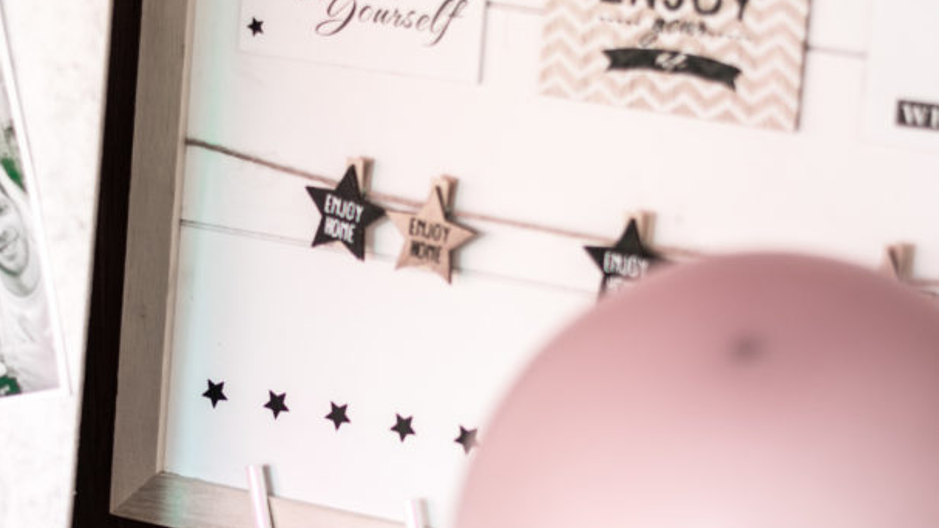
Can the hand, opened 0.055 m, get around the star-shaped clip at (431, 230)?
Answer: yes
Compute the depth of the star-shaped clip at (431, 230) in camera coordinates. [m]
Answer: 1.29
